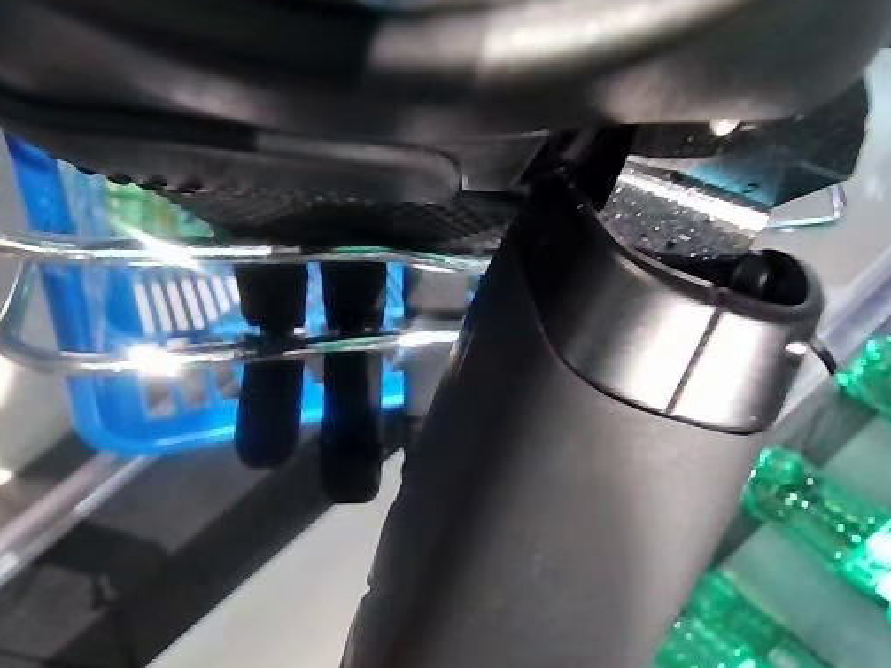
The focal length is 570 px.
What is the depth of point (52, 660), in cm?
72.5
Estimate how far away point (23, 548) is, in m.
0.642
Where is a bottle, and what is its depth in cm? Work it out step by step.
Location: (863, 544)
Edge pixels: (842, 578), (888, 513)
Apparent span = sqrt((888 - 842)^2 + (578 - 513)^2) = 80 px
True span: about 5.8 cm
Depth = focal length * true span / apparent span = 570 * 5.8 / 80 = 41.3 cm
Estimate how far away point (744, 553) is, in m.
0.634
